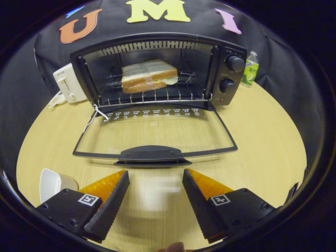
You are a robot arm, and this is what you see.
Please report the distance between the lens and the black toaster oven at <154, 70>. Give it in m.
It's roughly 0.192 metres from the lens.

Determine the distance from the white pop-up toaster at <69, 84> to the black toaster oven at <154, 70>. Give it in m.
Close to 0.271 metres.

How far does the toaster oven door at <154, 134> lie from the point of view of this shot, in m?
The camera is 0.212 metres from the toaster oven door at <154, 134>.

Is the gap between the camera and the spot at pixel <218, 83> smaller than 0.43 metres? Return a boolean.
true

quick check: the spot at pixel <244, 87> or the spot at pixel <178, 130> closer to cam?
Going with the spot at pixel <178, 130>.

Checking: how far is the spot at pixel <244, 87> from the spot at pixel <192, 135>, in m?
It's about 0.411 metres.

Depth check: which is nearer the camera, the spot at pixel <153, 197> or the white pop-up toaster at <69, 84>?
Looks like the spot at pixel <153, 197>.

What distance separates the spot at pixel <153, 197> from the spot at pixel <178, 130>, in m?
Roughly 0.148 metres in a straight line.

